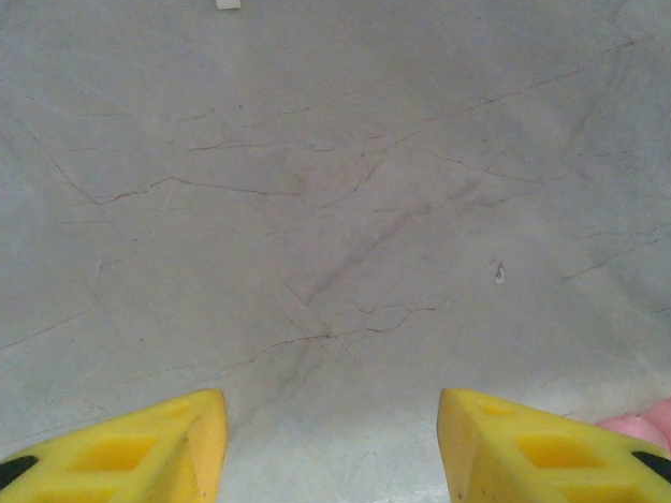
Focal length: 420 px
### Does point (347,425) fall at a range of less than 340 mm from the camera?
Yep.

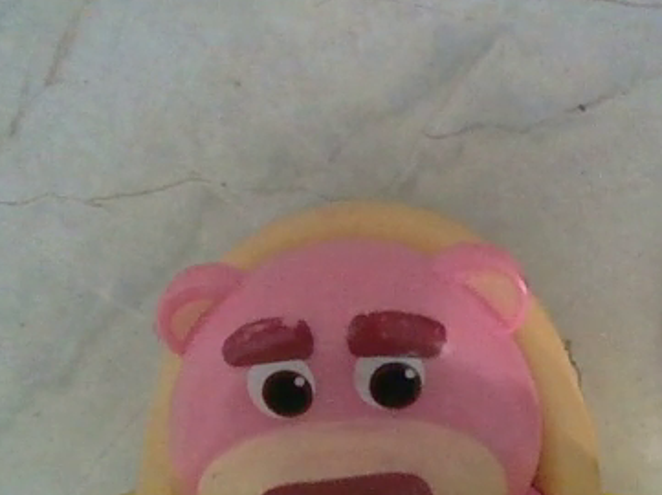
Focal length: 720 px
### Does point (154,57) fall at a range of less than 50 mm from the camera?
Nope.

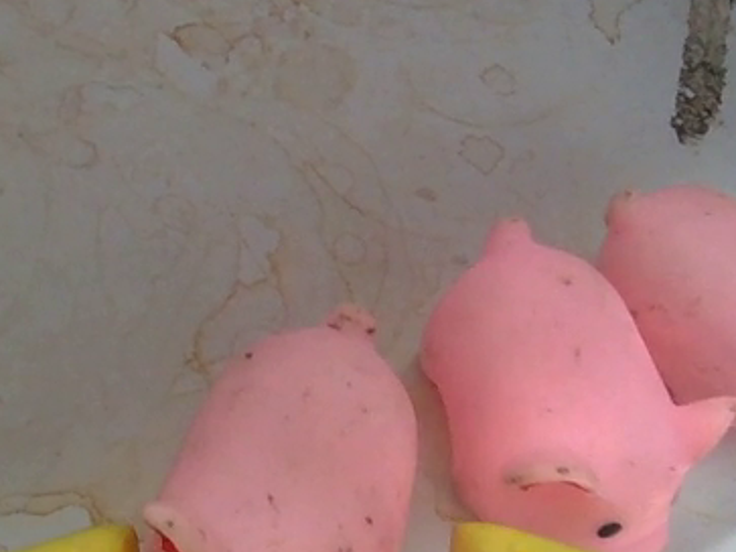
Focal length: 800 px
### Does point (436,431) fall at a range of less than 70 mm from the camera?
Nope.

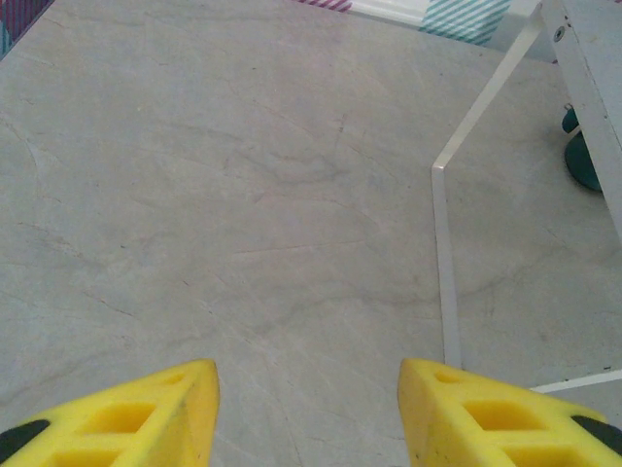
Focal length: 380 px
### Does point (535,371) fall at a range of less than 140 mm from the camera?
Nope.

